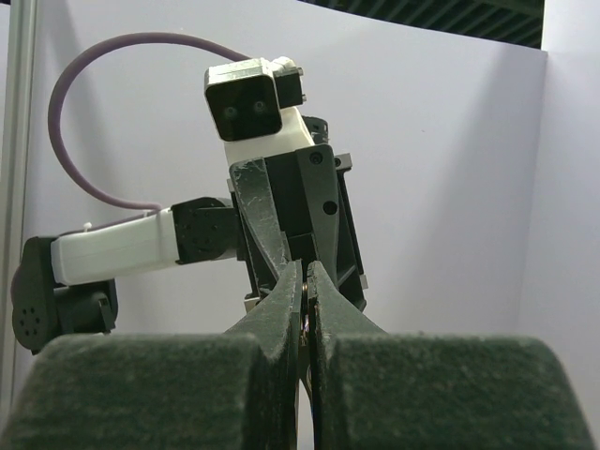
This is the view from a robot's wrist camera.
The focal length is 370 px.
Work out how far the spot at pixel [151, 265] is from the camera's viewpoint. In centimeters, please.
37.2
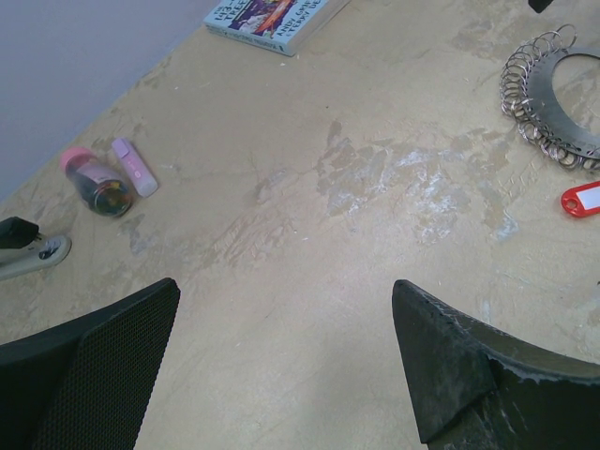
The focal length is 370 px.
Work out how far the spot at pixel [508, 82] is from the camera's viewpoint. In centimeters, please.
33.9
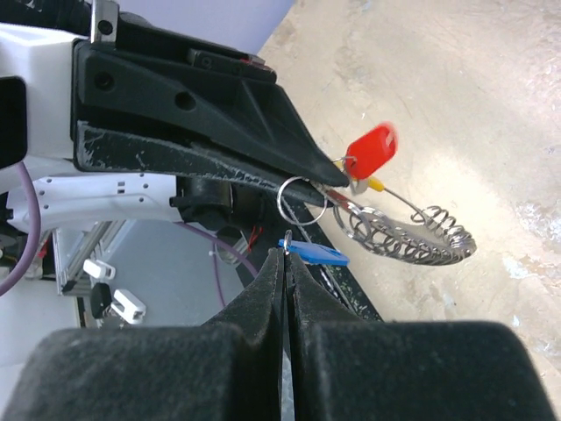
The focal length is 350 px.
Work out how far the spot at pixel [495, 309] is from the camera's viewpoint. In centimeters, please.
32.6
